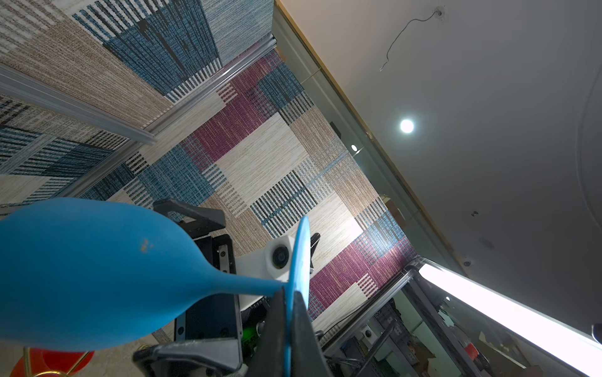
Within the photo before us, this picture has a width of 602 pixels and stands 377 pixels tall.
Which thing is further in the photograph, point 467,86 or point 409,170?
point 409,170

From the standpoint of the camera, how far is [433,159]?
204.3 cm

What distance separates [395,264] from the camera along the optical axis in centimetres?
88.1

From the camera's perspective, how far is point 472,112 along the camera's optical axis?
4.845 ft

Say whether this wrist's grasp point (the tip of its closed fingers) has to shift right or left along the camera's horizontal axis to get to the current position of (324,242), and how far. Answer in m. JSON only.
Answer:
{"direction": "right", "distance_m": 0.143}

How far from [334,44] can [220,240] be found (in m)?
2.519

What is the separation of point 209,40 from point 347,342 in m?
1.111

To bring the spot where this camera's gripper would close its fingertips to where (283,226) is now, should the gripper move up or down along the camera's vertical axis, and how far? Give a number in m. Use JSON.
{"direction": "down", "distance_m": 0.111}

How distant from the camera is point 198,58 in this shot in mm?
633

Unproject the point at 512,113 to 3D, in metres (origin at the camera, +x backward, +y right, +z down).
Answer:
(-1.290, 1.374, -0.393)

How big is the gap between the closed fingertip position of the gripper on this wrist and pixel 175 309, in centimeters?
6.4

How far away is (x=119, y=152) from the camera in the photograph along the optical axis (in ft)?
2.454

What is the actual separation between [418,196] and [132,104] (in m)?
2.884

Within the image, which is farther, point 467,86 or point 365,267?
point 467,86

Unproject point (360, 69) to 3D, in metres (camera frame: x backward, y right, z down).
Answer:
(-2.131, 0.727, -1.067)

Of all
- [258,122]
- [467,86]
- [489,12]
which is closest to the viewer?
[258,122]

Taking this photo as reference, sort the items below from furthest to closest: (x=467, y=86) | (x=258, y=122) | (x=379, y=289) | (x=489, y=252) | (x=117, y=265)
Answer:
(x=489, y=252) > (x=467, y=86) > (x=379, y=289) > (x=258, y=122) > (x=117, y=265)

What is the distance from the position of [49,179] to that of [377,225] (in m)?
1.123

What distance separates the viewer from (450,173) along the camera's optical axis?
196.9cm

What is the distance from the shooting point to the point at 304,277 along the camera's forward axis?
0.113m

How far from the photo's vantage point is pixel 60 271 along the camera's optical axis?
0.301ft

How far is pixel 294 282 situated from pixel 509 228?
256.3 cm

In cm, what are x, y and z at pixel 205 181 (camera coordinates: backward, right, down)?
(-79.3, -31.5, -0.4)

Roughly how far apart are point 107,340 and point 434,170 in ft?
8.368

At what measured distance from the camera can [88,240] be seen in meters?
0.099

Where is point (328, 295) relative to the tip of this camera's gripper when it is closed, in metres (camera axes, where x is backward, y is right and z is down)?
(-0.752, 0.160, 0.373)

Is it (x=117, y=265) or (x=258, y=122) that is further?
(x=258, y=122)
